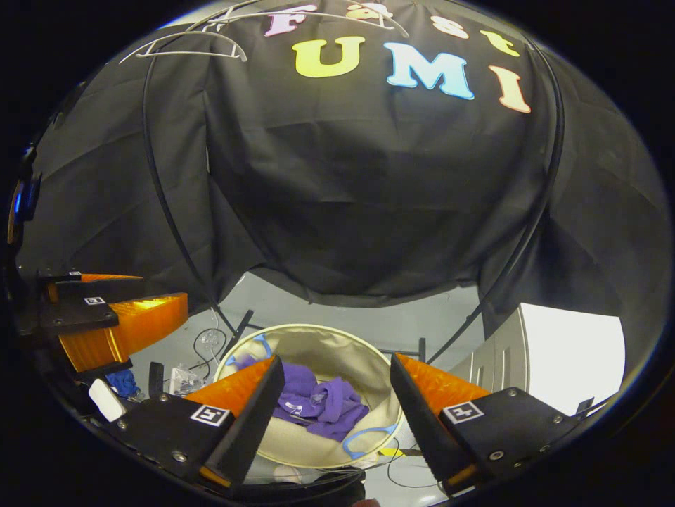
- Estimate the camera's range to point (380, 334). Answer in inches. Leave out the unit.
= 43.5
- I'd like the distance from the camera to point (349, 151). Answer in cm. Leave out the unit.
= 71.4
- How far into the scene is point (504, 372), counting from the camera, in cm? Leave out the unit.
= 28.9
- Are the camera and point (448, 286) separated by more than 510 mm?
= Yes.
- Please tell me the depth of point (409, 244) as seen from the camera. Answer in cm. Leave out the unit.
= 90.5
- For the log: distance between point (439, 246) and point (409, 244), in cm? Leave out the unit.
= 15.0
